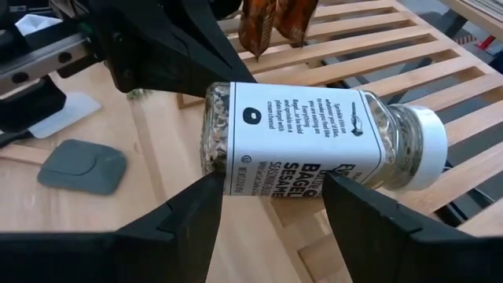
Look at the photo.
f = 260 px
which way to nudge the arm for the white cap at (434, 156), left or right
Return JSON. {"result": "right"}
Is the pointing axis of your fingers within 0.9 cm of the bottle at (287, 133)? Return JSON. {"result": false}
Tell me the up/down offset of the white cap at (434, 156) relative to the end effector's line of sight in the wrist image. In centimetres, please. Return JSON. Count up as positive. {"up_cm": 0.7}
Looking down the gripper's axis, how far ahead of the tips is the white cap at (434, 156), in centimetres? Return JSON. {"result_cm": 1.3}
